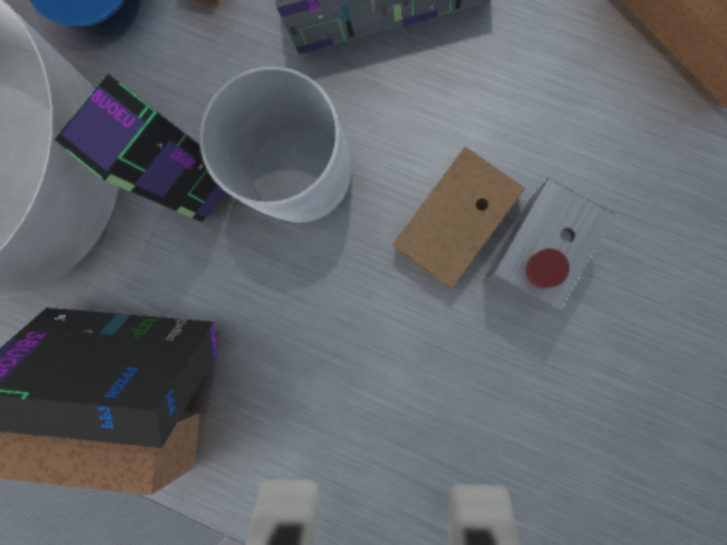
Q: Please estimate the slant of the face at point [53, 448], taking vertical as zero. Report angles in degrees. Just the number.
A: 90
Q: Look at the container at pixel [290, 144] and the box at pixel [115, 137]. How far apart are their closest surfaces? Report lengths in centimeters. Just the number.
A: 0.5
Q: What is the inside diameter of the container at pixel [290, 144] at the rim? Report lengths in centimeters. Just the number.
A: 7.7
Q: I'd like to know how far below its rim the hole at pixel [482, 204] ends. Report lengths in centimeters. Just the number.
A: 1.5
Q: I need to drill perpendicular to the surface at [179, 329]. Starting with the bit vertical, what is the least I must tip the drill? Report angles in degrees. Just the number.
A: 60
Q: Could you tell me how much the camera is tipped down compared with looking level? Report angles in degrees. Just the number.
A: 83
